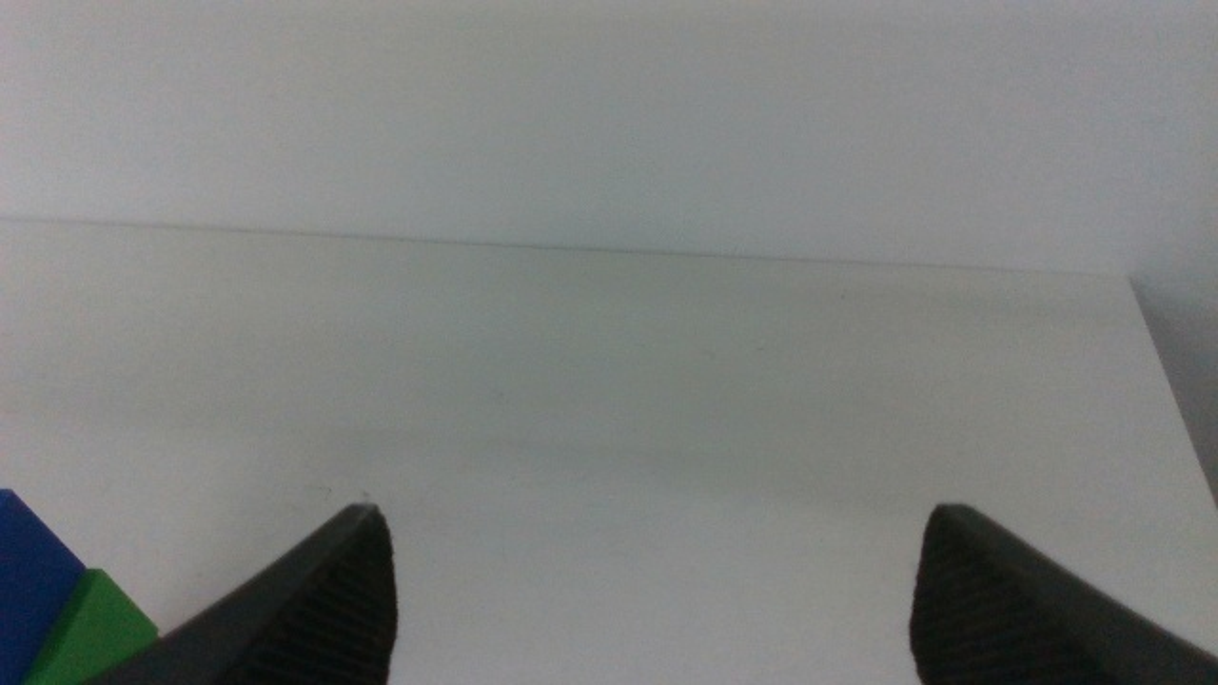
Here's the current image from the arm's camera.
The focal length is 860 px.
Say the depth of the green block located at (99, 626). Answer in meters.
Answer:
0.322
